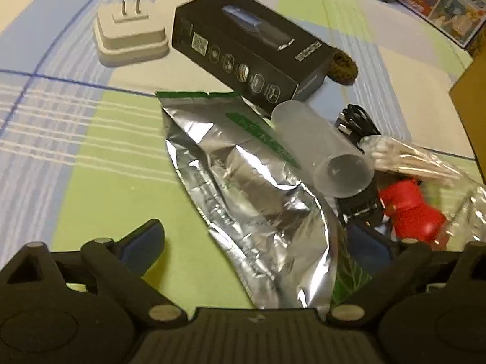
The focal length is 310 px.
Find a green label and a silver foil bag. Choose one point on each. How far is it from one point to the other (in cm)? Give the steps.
Green label: pixel (249, 126), depth ≈ 19.2 cm
Silver foil bag: pixel (277, 232), depth ≈ 16.2 cm
Difference in the image plane ≈ 6.0 cm
Depth difference = 19.2 − 16.2 = 3.0 cm
Distance = √(difference in the image plane² + depth difference²) = √(6.0² + 3.0²) = 6.7 cm
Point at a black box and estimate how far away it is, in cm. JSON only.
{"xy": [245, 43], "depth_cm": 23.5}
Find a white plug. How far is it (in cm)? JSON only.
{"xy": [129, 32], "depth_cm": 23.1}
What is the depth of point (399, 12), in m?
0.516
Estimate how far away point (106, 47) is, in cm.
22.8
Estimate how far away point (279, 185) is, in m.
0.169
